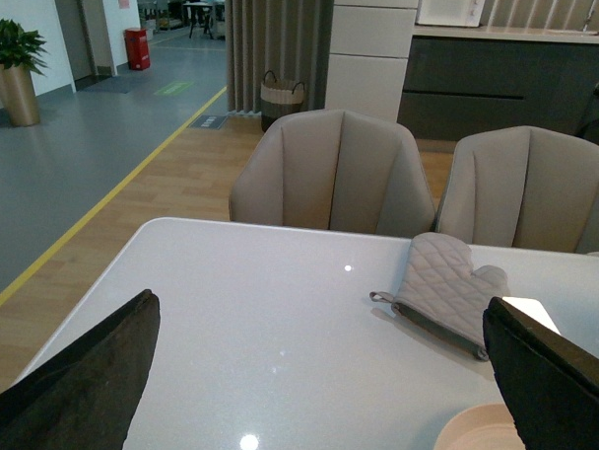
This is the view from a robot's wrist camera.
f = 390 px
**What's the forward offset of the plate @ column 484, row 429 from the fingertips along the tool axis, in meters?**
Roughly 0.181m

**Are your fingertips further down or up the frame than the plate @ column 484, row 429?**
Up

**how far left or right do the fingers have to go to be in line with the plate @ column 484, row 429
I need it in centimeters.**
Right: 21.3cm

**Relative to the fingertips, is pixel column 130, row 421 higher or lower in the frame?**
Lower

